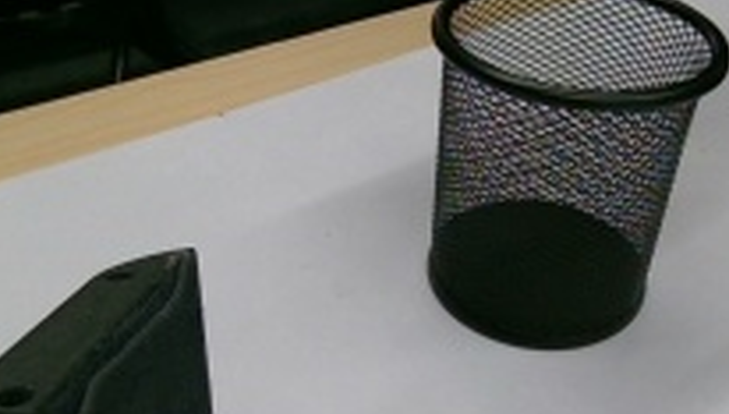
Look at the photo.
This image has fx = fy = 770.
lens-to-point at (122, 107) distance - 440 mm
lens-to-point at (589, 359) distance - 255 mm
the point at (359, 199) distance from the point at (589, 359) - 125 mm
